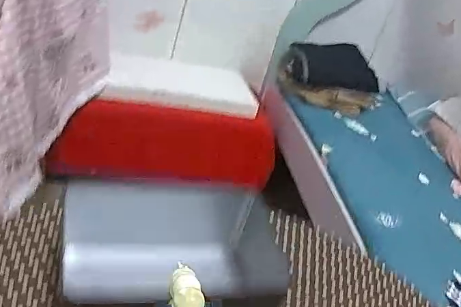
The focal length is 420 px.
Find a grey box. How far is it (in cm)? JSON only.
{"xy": [126, 235], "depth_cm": 26.4}
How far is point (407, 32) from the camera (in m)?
1.51
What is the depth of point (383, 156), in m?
1.23
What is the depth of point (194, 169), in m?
1.46
